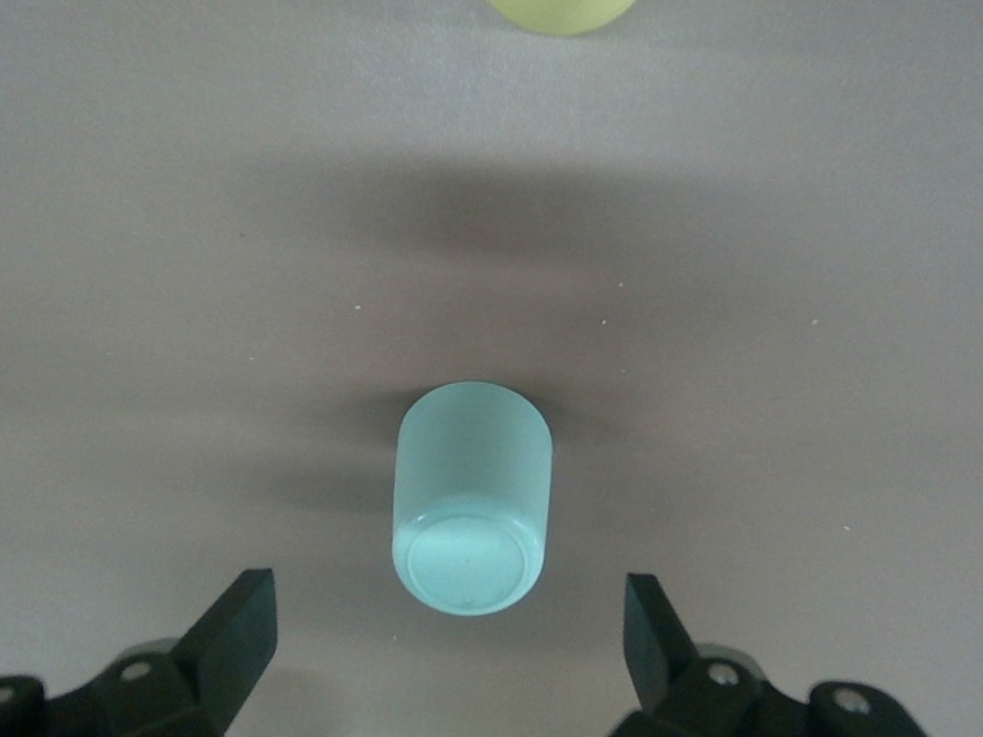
### Find the gripper displacement, left-right and up-down in the camera view, that aligns it with the light blue cup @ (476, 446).
A) right by 0.004 m; down by 0.020 m B) right by 0.004 m; up by 0.020 m
B

### Moving forward 0.1 m along where it's aimed, does the hand stay short of the light blue cup?
A) No B) Yes
A

